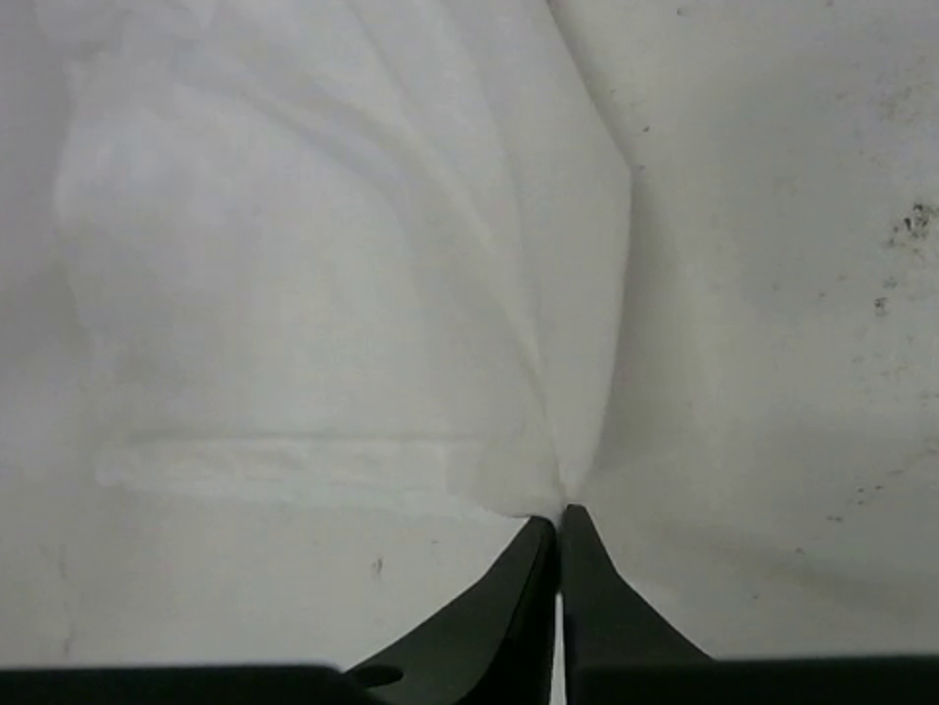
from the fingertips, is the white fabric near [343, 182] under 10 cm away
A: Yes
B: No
B
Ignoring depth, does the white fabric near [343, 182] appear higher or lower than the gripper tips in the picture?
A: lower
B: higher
B
